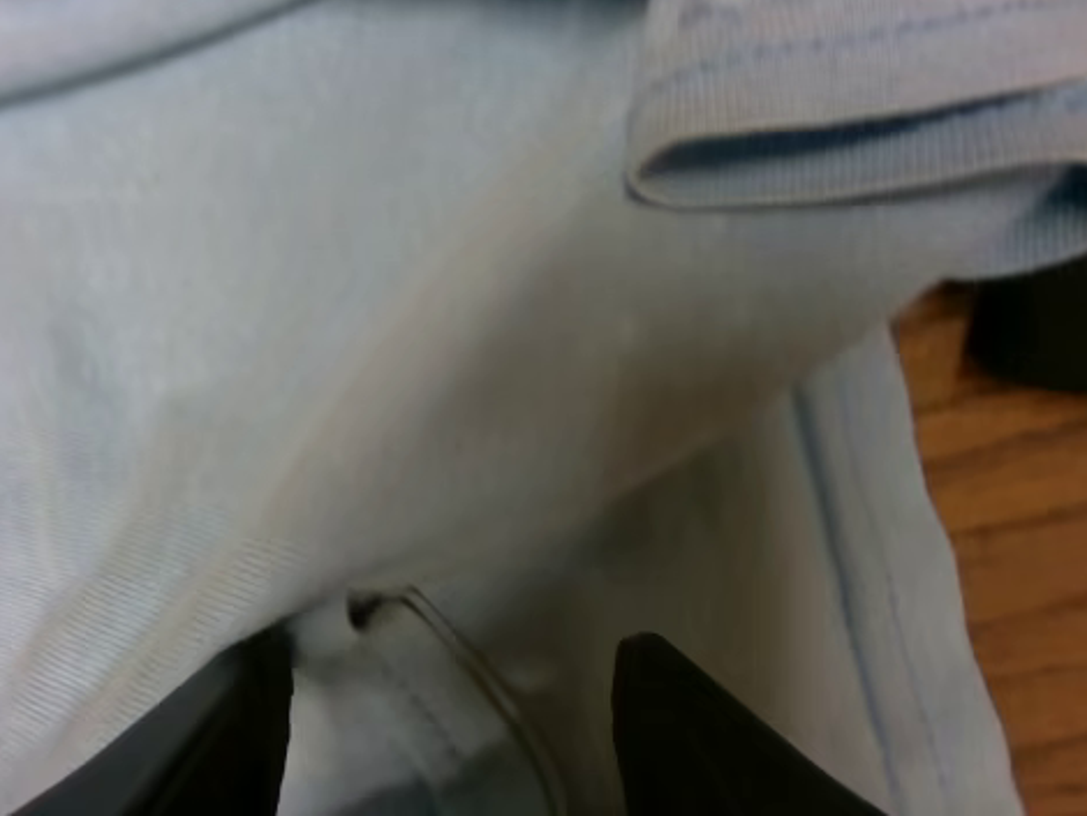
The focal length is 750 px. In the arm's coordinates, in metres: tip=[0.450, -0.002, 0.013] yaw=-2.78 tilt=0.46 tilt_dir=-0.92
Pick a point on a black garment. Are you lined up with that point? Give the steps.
Black garment: pixel (1085, 327)
Spot straight below the gripper: (464, 631)
Gap right in the picture ≈ 0.082 m
Gap up in the picture ≈ 0.044 m
Picture right, in the arm's axes = (cos(yaw), sin(yaw)) = (cos(-2.78), sin(-2.78)) = (-0.935, -0.354)
Picture up, in the arm's axes = (-sin(yaw), cos(yaw)) = (0.354, -0.935)
Move = gap right * picture right + gap up * picture up = 0.082 * (-0.935, -0.354) + 0.044 * (0.354, -0.935) = (-0.061, -0.070) m
Target = tip + move = (0.450, -0.002) + (-0.061, -0.070) = (0.389, -0.072) m
Length of the move = sqrt((-0.061)^2 + (-0.070)^2) = 0.093 m
Lined up (within 0.02 m)? 0.093 >= 0.02, so no
